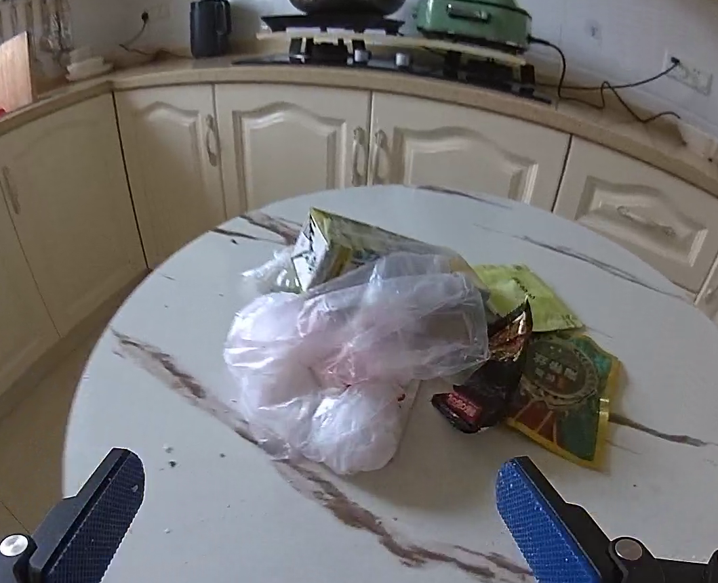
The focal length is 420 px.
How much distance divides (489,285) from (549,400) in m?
0.104

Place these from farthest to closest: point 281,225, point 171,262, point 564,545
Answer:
point 281,225 → point 171,262 → point 564,545

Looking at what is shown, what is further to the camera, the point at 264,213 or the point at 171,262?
the point at 264,213

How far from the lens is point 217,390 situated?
0.723ft

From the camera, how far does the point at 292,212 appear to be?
407 mm

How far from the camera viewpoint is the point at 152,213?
1243mm

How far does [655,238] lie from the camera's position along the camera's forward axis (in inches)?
28.92

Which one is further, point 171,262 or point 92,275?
point 92,275

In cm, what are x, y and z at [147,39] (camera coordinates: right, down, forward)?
(-88.1, -114.3, 147.6)

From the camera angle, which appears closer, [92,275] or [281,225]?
[281,225]

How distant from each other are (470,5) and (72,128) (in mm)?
1044

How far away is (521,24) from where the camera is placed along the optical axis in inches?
29.01

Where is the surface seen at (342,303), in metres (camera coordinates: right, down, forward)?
(-0.008, 0.006, 0.208)

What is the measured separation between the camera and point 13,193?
31.93 inches

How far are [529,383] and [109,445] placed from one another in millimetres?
237

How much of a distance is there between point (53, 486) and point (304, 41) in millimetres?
1323

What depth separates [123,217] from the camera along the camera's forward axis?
1.231 metres

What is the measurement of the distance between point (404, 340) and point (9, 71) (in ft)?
4.696

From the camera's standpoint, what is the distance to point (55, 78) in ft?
4.055

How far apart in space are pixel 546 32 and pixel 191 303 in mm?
1311

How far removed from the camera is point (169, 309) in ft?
0.901

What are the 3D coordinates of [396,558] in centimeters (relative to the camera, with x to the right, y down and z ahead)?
(1.8, 11.0, 15.3)

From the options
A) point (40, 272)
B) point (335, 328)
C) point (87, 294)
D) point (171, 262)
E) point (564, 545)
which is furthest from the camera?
point (87, 294)
